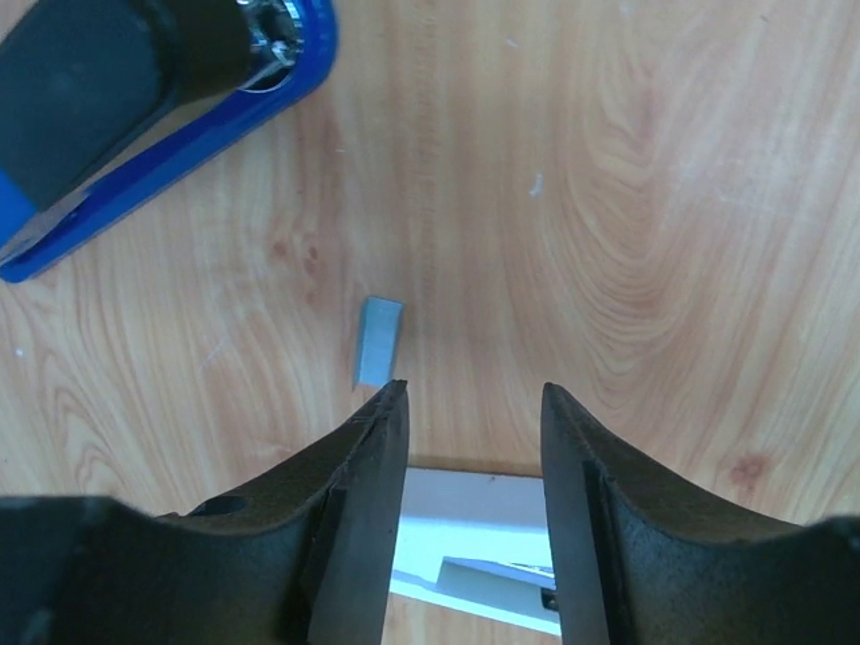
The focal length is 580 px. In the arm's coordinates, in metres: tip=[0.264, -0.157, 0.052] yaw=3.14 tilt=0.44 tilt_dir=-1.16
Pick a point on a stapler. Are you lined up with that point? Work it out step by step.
Stapler: at (122, 86)
Where the gripper would land: (500, 317)
Offset right in the image: about -0.063 m
Offset up in the image: about 0.074 m
Image right, in the arm's axes = (cos(yaw), sin(yaw)) = (cos(3.14), sin(3.14)) = (-1.000, 0.002)
Image up, in the arm's axes = (-sin(yaw), cos(yaw)) = (-0.002, -1.000)
Move = offset right * image right + offset up * image up = -0.063 * (-1.000, 0.002) + 0.074 * (-0.002, -1.000) = (0.063, -0.074) m
Target = tip + move = (0.264, -0.157) + (0.063, -0.074) = (0.327, -0.231) m
Distance to move = sqrt(0.063^2 + (-0.074)^2) = 0.097 m
Lined up (within 0.02 m)? 0.097 >= 0.02, so no
